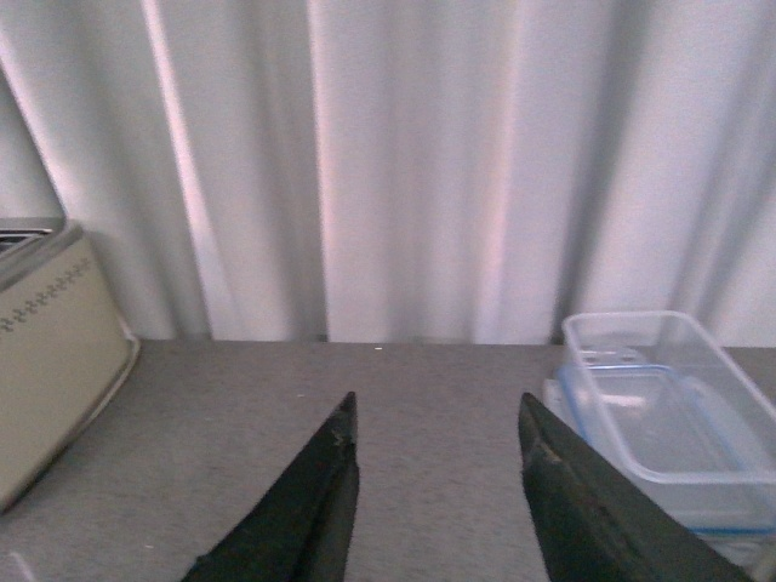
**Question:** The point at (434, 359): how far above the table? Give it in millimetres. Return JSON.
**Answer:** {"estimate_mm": 0}

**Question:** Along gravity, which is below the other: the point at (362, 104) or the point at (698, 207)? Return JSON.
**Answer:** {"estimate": "point at (698, 207)"}

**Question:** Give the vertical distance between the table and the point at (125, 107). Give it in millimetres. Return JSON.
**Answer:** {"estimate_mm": 280}

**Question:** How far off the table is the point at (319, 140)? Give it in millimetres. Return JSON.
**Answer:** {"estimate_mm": 242}

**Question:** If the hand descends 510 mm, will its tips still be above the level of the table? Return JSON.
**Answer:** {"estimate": false}

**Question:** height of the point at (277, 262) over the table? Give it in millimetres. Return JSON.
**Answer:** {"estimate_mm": 111}

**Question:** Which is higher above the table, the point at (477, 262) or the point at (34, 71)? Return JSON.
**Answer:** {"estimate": "point at (34, 71)"}

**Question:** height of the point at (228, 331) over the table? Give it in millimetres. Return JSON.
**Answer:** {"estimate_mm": 17}

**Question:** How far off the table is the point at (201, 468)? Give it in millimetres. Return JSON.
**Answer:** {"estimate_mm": 0}

